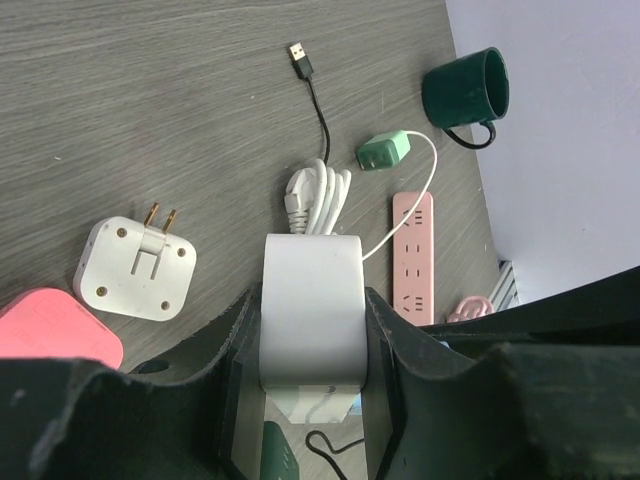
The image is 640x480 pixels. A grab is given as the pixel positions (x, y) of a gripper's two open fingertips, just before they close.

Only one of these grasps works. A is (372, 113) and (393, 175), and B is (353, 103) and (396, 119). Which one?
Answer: A

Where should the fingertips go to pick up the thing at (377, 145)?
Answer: [[366, 123], [386, 175]]

